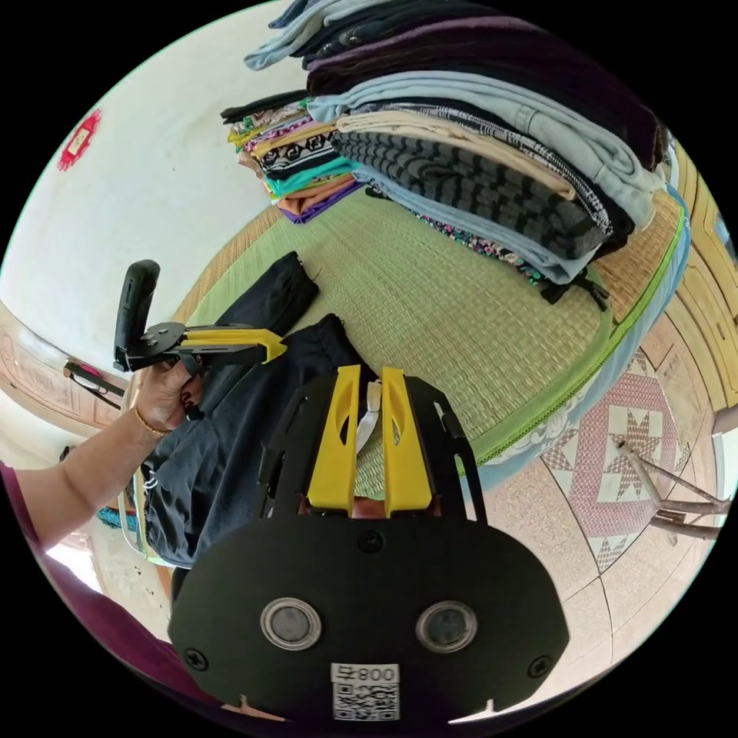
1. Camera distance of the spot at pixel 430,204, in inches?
10.3 in
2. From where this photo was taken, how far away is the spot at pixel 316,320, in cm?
35.8 cm
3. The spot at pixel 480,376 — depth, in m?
0.220 m
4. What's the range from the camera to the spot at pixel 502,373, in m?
0.210 m
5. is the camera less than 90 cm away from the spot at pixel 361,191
yes
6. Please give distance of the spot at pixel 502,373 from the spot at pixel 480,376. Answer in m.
0.024 m
